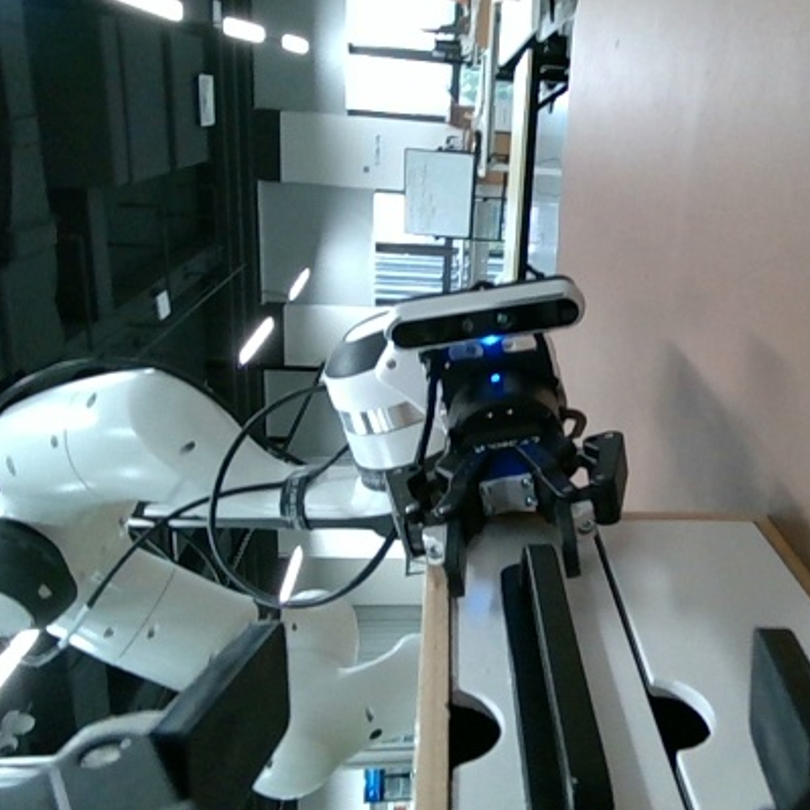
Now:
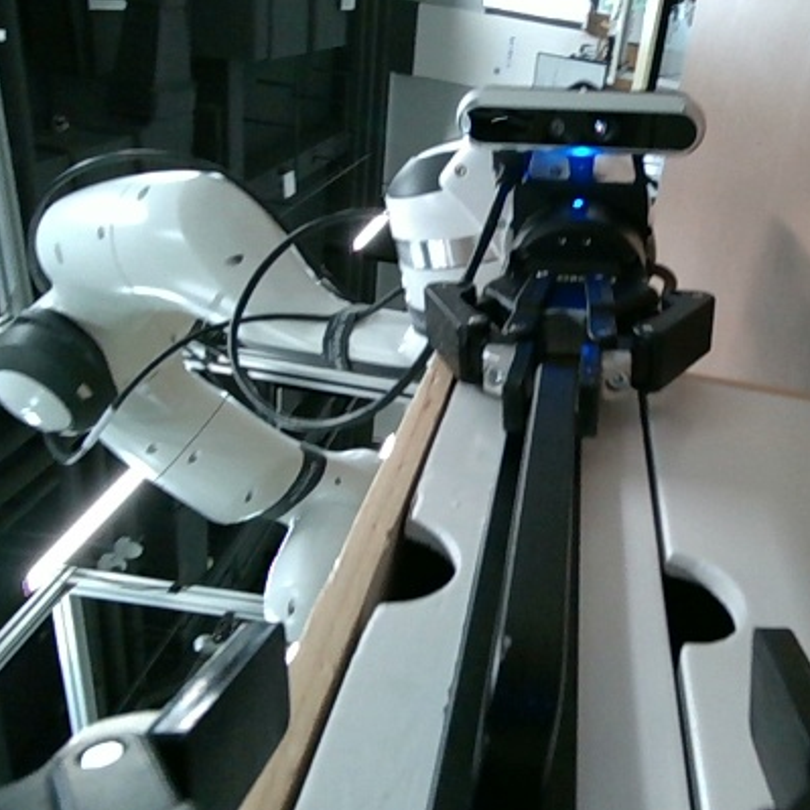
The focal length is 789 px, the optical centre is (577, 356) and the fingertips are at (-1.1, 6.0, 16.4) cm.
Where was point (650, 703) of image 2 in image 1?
[661, 803]
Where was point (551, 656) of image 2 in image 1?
[604, 783]
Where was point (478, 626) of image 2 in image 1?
[534, 767]
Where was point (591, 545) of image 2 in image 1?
[593, 682]
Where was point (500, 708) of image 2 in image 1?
out of view
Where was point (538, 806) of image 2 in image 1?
out of view
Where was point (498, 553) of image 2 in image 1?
[536, 705]
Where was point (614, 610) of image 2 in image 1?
[620, 734]
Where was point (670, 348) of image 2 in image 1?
[617, 488]
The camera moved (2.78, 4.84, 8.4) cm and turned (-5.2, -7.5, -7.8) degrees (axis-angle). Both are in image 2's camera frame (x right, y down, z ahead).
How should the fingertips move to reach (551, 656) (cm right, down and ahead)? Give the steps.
Same point in image 1: (604, 783)
Lens distortion: small
Corrected for the turn = (604, 783) rotated by (5.2, 7.5, 7.8) degrees = (653, 704)
Disparity in x = 653 - 551 = 102 px
Pixels from centre = 653 - 577 = 76 px
Depth = (focal length * move right - pixels from centre * move ahead) / disparity = (789 * 2.78 - 76 * 8.4) / 102 = (2193.42 - 638.4) / 102 = 1555.02 / 102 = 15.2 cm
Right of the camera = (x - centre x) * depth / focal length = (551 - 577) * 15.2 / 789 = -0.5 cm
Down from the camera = (y - centre y) * depth / focal length = (656 - 356) * 15.2 / 789 = 5.8 cm
From the fingertips = (right, down, depth) - fingertips = (-0.5, 5.8, 15.2) - (-1.1, 6.0, 16.4) = (0.6, -0.2, -1.2) cm
Would closing now pinch that exact spot? yes
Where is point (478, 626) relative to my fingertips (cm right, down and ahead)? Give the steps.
Same point in image 1: (534, 767)
Lens distortion: small
Corrected for the turn = (534, 767) rotated by (5.2, 7.5, 7.8) degrees = (589, 677)
Disparity in x = 589 - 478 = 111 px
Pixels from centre = 589 - 577 = 12 px
Depth = (focal length * move right - pixels from centre * move ahead) / disparity = (789 * 2.78 - 12 * 8.4) / 111 = (2193.42 - 100.8) / 111 = 2092.62 / 111 = 18.9 cm
Right of the camera = (x - centre x) * depth / focal length = (478 - 577) * 18.9 / 789 = -2.4 cm
Down from the camera = (y - centre y) * depth / focal length = (626 - 356) * 18.9 / 789 = 6.5 cm
From the fingertips = (right, down, depth) - fingertips = (-2.4, 6.5, 18.9) - (-1.1, 6.0, 16.4) = (-1.3, 0.5, 2.5) cm
Would closing now pinch that exact spot? no
